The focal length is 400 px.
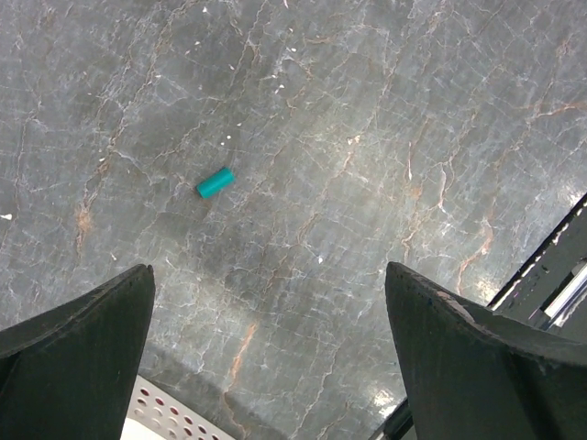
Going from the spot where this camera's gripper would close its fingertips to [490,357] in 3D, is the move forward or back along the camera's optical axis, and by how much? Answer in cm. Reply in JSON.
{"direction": "back", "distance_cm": 7.0}

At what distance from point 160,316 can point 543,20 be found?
0.433 metres

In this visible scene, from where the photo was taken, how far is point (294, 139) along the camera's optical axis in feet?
1.105

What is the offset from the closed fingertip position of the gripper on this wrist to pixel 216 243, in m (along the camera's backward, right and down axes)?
(-0.185, -0.055, 0.001)

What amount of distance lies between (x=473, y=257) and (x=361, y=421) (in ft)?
0.626

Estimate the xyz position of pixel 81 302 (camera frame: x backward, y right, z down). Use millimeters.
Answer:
(-101, -56, 22)

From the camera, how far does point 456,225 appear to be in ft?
1.240

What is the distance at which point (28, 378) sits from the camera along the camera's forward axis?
6.9 cm

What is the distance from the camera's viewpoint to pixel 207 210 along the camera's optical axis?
12.95 inches

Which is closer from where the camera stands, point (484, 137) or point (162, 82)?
point (162, 82)

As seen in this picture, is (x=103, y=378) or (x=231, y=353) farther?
(x=231, y=353)

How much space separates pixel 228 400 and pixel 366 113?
282 mm

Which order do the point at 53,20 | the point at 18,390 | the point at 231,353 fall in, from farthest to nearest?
the point at 231,353
the point at 53,20
the point at 18,390

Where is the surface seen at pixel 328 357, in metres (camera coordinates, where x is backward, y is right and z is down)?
(-0.368, 0.032, 0.127)

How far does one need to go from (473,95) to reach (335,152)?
14.0 centimetres

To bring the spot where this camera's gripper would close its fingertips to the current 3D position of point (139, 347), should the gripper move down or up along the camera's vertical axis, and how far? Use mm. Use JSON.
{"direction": "down", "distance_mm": 23}

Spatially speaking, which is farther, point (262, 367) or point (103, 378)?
point (262, 367)

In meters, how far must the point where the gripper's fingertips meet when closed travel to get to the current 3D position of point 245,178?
0.194

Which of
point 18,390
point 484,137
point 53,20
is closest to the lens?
point 18,390

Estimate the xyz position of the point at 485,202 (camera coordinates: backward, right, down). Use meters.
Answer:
(-0.381, 0.180, -0.017)

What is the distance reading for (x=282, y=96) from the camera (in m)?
0.330

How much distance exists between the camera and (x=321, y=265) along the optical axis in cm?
35.5

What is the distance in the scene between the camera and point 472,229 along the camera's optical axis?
382 millimetres

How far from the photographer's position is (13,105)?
28.9 cm

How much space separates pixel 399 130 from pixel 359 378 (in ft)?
0.760

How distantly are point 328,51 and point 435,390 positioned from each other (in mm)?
295

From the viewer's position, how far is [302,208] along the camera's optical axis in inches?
13.60
